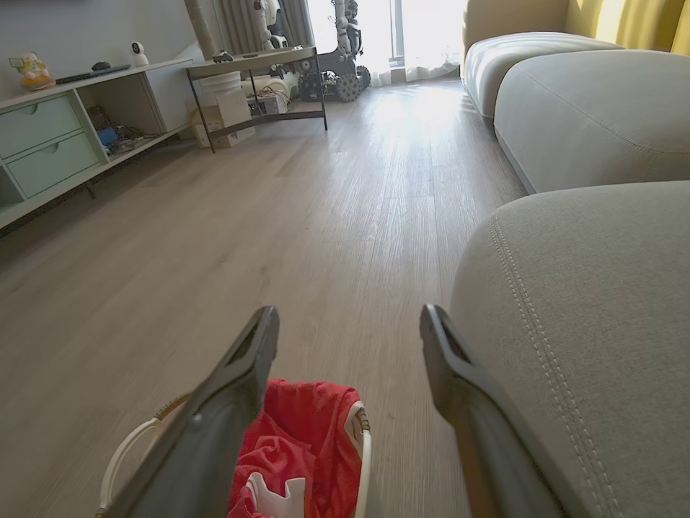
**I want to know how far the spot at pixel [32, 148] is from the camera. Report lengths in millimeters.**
1392

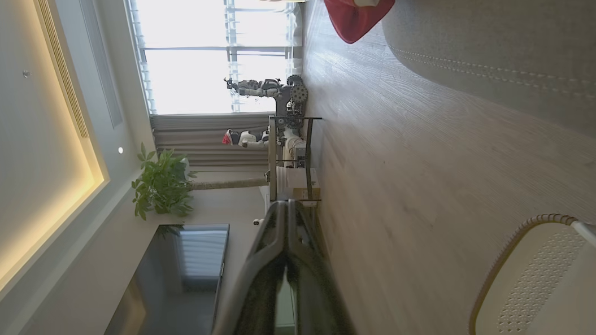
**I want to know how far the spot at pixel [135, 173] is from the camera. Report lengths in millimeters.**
4127

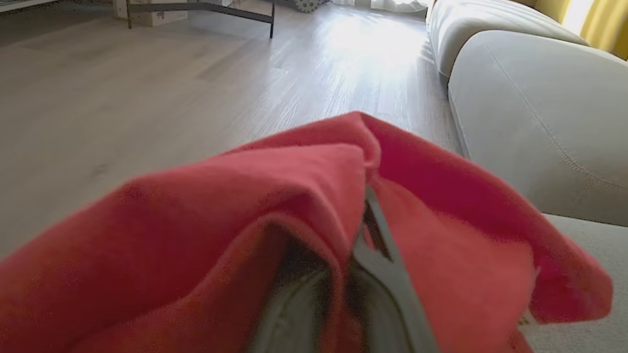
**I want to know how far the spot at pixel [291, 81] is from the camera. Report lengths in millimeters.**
1792

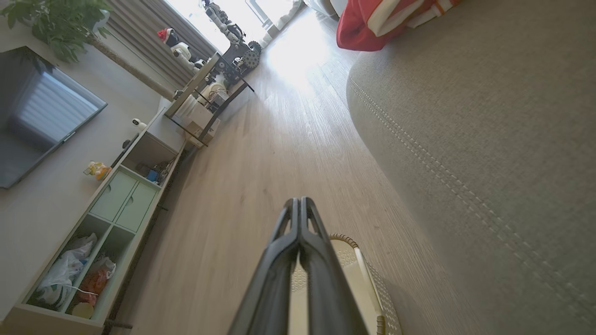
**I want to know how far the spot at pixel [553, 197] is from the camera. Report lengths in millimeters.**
123

